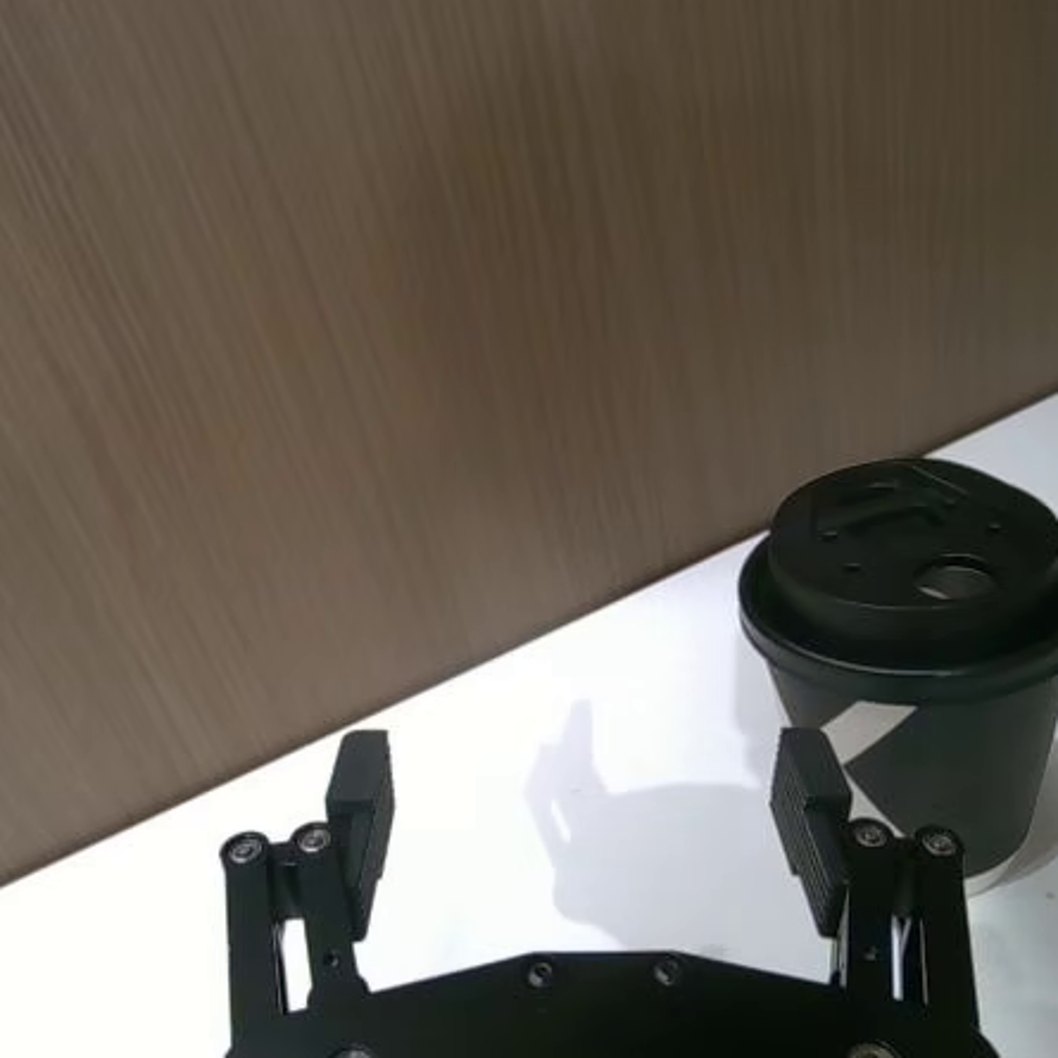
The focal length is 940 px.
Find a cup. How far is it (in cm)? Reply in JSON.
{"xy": [918, 600], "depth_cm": 20.8}
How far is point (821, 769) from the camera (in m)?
0.17
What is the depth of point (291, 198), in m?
0.32
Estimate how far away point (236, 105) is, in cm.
29.7
